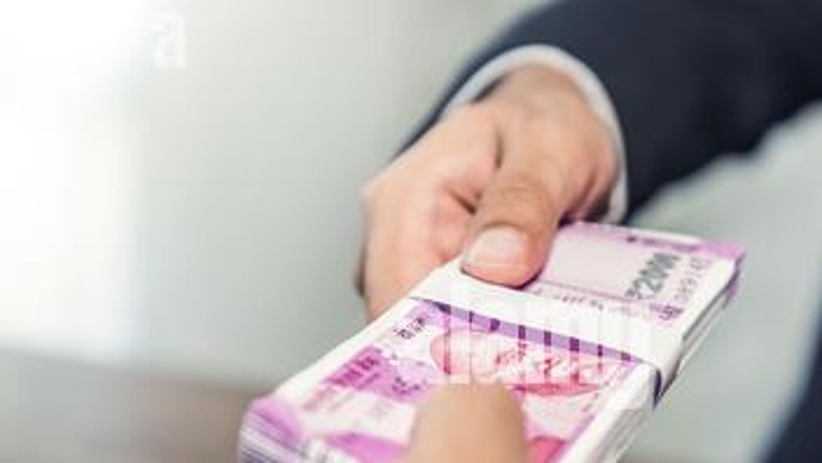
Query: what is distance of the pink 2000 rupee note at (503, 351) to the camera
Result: 483 millimeters
